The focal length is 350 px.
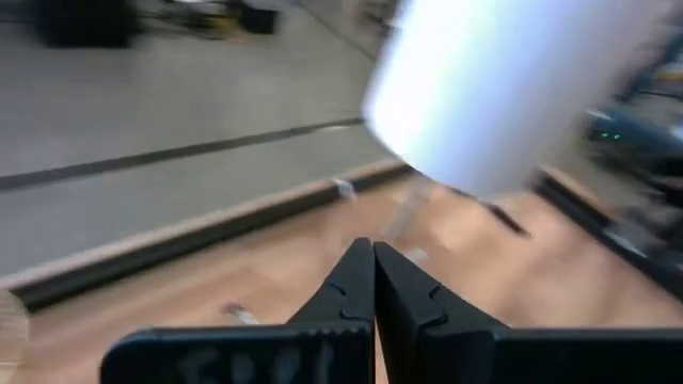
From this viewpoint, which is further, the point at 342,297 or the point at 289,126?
the point at 289,126

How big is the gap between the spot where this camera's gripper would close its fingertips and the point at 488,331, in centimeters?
7.0

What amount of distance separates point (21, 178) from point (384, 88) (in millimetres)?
1573

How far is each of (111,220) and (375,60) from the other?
289.6 centimetres

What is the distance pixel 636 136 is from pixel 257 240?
37.44 inches

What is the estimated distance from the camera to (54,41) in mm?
1867

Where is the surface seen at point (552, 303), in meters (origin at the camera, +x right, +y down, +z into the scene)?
(0.276, 0.144, 0.456)

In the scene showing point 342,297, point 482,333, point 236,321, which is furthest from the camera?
point 236,321

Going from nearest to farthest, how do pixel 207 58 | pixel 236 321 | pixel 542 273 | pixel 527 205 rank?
pixel 236 321 → pixel 542 273 → pixel 527 205 → pixel 207 58

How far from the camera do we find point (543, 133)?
0.752 ft

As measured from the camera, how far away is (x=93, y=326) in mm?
265

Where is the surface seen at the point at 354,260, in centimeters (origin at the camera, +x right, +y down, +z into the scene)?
(0.3, 1.7, 8.9)

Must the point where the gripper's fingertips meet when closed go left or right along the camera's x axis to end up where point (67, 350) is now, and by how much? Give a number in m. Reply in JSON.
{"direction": "left", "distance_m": 0.212}

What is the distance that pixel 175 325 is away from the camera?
11.22 inches

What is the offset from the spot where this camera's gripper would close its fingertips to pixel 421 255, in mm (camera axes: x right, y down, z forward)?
(77, 49, 284)

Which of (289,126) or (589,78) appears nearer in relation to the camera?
(589,78)

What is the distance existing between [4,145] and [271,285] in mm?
1628

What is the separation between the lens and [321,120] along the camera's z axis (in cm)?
228.1

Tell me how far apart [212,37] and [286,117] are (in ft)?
3.481

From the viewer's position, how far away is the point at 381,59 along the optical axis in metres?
3.570

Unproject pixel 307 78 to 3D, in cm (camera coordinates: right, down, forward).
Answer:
(-28.3, -90.4, 266.7)

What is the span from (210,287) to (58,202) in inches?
51.20

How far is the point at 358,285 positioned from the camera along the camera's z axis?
7.4cm

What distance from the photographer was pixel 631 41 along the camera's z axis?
7.55 inches

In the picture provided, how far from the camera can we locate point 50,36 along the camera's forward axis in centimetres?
184.0

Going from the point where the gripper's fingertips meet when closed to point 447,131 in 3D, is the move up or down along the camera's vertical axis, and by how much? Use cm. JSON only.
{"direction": "up", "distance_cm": 6.4}

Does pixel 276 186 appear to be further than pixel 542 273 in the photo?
Yes
